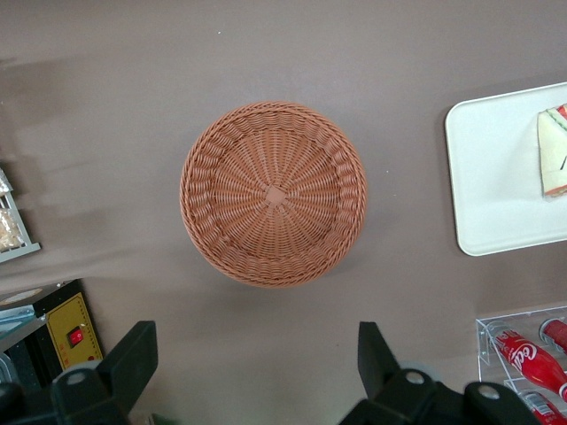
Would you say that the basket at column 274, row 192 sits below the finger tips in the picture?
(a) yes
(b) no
(b)
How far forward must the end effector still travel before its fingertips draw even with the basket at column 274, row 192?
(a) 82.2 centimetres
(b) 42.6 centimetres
(b)
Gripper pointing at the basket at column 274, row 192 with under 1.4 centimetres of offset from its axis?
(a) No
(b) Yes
(a)
